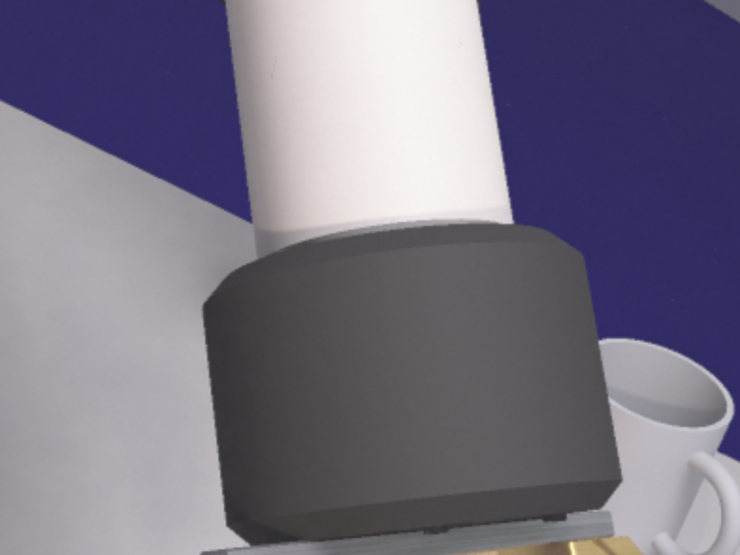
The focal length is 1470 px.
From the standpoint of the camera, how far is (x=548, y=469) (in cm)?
27.6

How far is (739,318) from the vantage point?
2527mm

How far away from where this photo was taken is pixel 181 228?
912mm

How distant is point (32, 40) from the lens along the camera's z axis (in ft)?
9.216

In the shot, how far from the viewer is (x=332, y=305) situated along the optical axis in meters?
0.277

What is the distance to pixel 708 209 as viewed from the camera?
113.64 inches
